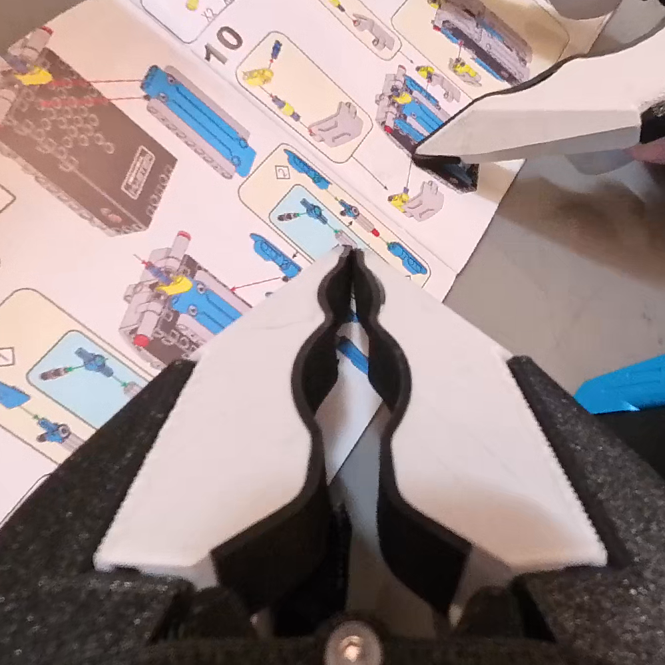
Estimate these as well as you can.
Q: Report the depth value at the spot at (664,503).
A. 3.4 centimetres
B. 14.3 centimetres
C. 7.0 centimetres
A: C
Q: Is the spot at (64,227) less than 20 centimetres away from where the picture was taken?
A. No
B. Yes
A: B
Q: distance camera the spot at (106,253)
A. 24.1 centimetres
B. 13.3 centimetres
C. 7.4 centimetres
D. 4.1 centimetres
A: B
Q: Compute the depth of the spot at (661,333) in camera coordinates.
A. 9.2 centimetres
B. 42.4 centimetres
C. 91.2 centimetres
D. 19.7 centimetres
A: D
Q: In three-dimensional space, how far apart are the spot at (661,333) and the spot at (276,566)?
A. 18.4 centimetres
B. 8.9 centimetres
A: A
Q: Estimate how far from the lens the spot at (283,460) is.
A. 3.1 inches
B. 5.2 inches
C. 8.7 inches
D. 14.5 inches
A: A
